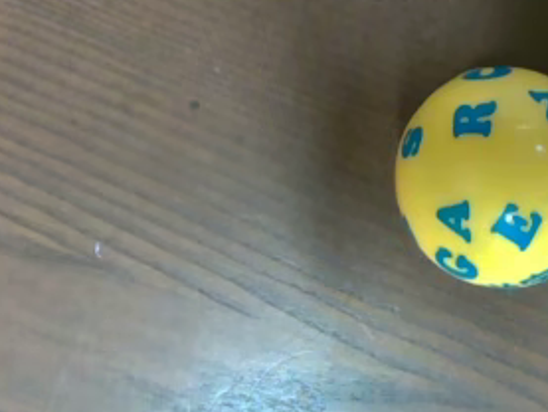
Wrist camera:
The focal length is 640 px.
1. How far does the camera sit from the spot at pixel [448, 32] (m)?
About 0.225 metres from the camera.
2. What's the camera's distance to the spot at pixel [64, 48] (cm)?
The depth is 24.9 centimetres.
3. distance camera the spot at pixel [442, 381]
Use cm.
Looks like 22.2 centimetres.
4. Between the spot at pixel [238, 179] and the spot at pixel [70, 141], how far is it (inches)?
My estimate is 2.4 inches.
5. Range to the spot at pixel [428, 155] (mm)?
It's 173 millimetres away.
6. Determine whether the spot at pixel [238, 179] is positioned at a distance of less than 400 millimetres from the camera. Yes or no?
Yes.
